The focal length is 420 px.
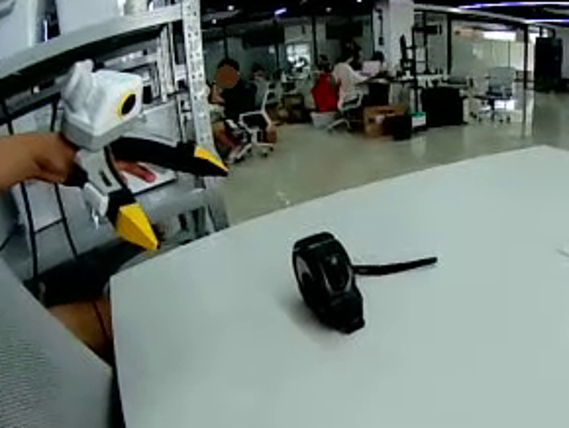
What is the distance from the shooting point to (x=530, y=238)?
524mm

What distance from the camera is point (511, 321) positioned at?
36.7 cm

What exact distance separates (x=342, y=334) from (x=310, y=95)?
18.274 ft

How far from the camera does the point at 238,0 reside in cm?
597.5

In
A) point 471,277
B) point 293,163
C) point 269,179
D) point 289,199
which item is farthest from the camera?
point 293,163

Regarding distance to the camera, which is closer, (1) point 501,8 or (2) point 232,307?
(2) point 232,307

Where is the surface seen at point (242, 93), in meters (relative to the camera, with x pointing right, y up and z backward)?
(-0.538, 1.365, -4.611)

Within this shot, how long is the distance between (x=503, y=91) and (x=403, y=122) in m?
1.816

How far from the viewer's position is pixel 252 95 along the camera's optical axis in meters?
4.696

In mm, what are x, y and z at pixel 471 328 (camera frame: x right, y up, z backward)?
(185, -113, -371)

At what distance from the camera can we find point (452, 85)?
206.76 inches

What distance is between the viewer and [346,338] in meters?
0.401

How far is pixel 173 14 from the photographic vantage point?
3.345 feet

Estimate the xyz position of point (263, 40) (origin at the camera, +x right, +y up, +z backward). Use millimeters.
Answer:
(-485, 2727, -6208)

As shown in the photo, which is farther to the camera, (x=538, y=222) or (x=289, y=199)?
(x=289, y=199)

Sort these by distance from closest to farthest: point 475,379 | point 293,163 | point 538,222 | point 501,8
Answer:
point 475,379
point 538,222
point 293,163
point 501,8

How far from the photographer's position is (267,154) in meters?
4.843

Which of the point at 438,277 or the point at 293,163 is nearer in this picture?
the point at 438,277

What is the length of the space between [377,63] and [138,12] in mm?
4945

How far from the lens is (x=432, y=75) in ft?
17.320

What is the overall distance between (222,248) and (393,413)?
43.8 centimetres

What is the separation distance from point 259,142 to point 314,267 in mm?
4470

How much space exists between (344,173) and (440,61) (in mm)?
3220
